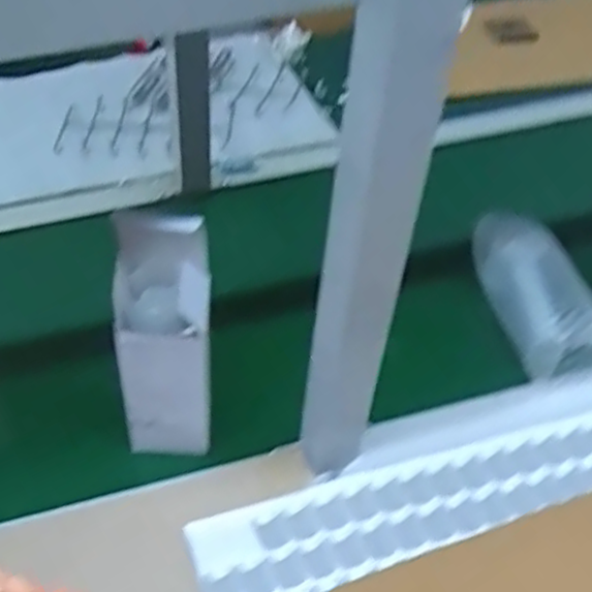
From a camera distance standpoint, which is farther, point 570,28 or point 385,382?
point 570,28

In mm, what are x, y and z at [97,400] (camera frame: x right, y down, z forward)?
(-198, 105, 732)

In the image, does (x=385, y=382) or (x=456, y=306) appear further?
(x=456, y=306)

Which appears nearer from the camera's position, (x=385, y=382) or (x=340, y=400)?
(x=340, y=400)

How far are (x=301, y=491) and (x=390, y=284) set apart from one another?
211 millimetres

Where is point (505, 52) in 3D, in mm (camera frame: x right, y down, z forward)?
(340, -395, 1388)

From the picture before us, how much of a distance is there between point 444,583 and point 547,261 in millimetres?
418

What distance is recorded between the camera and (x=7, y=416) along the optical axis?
712mm

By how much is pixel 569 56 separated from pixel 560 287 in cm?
76.5

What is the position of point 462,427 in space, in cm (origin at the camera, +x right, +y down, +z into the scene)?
(15.5, 12.7, 73.1)

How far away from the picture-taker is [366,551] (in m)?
0.623

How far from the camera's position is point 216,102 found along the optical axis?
1137 millimetres

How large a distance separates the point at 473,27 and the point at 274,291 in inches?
28.76

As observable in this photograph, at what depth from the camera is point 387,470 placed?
2.237 ft

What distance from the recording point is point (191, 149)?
1.004 meters

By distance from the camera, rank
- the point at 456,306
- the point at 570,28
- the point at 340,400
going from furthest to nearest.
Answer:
the point at 570,28 > the point at 456,306 > the point at 340,400

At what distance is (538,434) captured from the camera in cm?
72.6

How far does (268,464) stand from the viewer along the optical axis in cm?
67.6

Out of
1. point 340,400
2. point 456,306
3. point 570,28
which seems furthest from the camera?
point 570,28

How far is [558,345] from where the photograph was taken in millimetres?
766

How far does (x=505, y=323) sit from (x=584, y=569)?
1.208 ft

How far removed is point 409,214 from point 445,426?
0.285 metres

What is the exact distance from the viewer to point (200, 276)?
0.611 m
